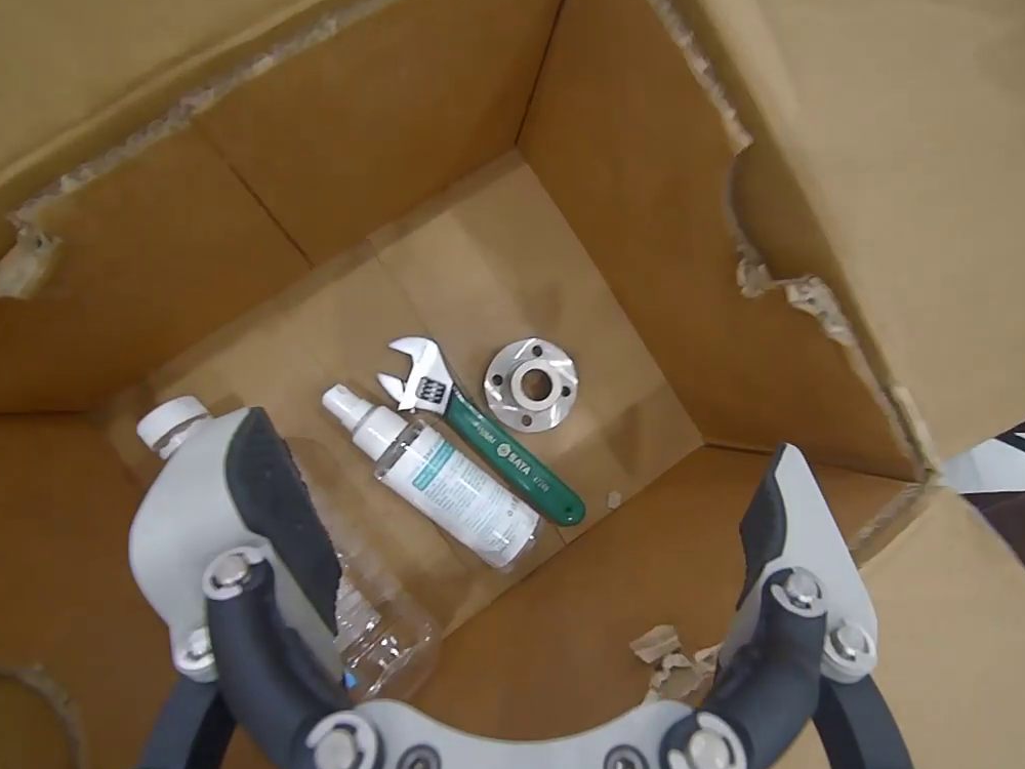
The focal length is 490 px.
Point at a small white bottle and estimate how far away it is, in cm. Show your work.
Pixel: (420, 466)
Edges: (326, 393), (528, 547)
Apparent size = sqrt((528 - 326)^2 + (547 - 393)^2) = 254 px
Real size ≈ 13.6 cm
Depth = focal length * real size / apparent size = 490 * 13.6 / 254 = 26.2 cm
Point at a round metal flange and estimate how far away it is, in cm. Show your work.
Pixel: (530, 383)
Edges: (487, 398), (576, 373)
Apparent size = sqrt((576 - 487)^2 + (398 - 373)^2) = 92 px
Real size ≈ 5.7 cm
Depth = focal length * real size / apparent size = 490 * 5.7 / 92 = 30.4 cm
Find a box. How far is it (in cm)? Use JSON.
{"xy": [813, 169], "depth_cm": 16.1}
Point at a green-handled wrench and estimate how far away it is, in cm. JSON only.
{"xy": [429, 387], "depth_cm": 28.4}
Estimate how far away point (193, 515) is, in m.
0.082
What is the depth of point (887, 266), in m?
0.167
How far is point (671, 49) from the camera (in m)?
0.162
